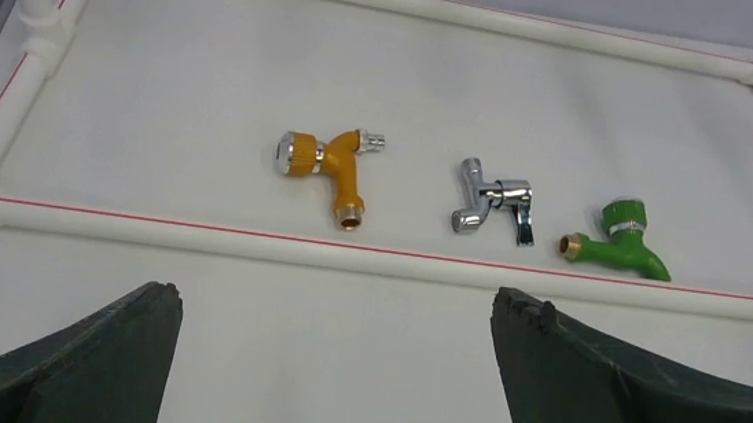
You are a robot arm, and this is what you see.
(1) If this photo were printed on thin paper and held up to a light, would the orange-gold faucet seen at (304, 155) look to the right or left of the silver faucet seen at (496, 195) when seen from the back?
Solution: Right
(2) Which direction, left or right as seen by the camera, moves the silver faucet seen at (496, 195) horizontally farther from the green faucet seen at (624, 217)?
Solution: Left
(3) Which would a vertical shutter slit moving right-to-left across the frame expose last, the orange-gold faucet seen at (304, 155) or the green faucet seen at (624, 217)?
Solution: The orange-gold faucet
